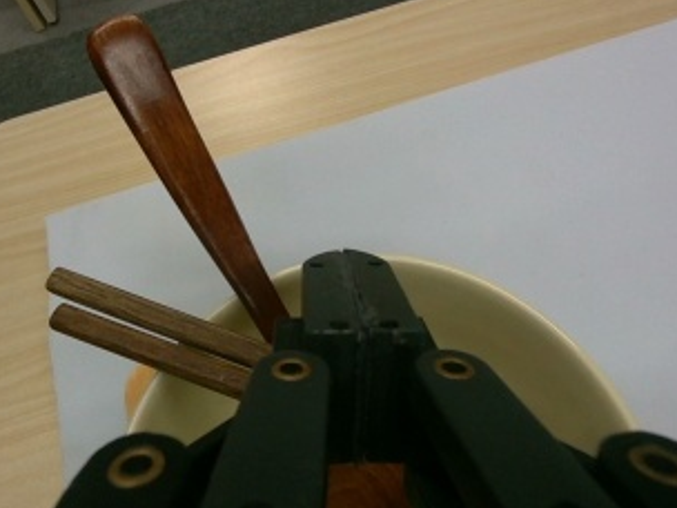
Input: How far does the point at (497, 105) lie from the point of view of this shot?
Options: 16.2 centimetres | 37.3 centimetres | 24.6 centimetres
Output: 24.6 centimetres
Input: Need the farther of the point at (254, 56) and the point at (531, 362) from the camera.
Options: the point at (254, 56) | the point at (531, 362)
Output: the point at (254, 56)
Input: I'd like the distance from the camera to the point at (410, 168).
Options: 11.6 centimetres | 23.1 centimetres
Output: 23.1 centimetres
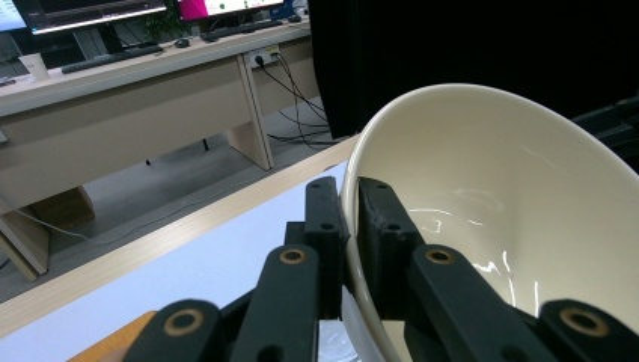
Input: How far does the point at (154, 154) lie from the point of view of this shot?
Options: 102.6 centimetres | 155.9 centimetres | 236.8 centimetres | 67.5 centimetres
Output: 155.9 centimetres
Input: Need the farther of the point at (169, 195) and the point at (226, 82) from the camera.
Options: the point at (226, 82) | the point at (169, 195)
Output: the point at (169, 195)
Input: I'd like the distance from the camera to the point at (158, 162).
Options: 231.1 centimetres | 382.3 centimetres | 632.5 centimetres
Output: 231.1 centimetres
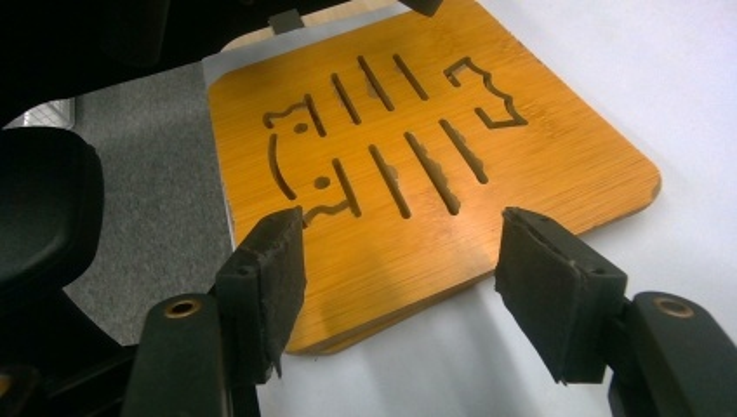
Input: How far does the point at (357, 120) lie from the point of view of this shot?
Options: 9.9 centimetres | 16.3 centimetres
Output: 16.3 centimetres
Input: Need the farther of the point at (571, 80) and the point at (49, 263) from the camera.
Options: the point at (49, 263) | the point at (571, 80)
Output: the point at (571, 80)
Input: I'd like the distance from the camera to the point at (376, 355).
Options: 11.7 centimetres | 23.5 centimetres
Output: 11.7 centimetres
